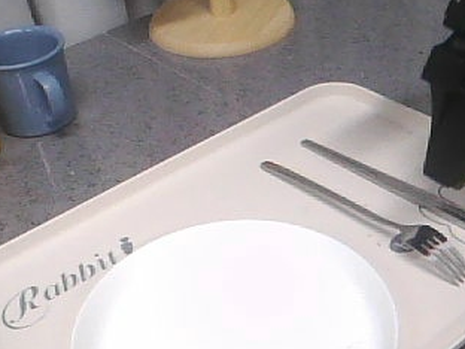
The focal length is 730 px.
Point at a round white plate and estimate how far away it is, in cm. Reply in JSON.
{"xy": [240, 322], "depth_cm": 43.3}
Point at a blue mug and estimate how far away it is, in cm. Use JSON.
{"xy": [23, 61], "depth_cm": 62.0}
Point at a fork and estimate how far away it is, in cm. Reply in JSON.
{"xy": [426, 240], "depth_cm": 47.5}
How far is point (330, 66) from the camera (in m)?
0.67
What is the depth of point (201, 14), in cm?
75.5
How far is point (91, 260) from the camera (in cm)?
49.1
